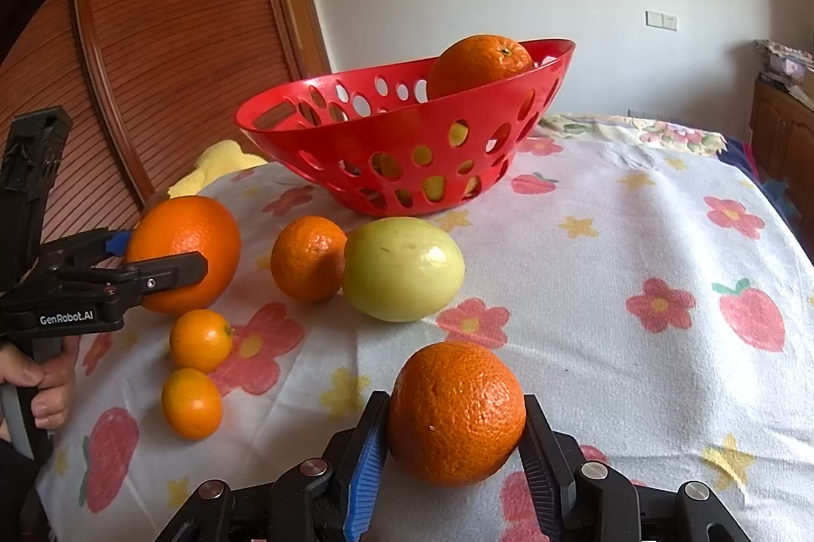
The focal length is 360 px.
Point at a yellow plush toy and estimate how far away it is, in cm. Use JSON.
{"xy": [219, 159], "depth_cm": 56.7}
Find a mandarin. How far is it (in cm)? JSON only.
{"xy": [456, 409], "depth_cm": 9.0}
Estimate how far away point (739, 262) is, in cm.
16.4
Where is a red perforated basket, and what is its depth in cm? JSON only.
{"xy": [361, 133], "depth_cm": 14.5}
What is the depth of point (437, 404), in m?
0.091
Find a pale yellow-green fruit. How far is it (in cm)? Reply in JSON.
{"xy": [405, 268], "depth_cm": 13.9}
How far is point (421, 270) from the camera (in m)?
0.141
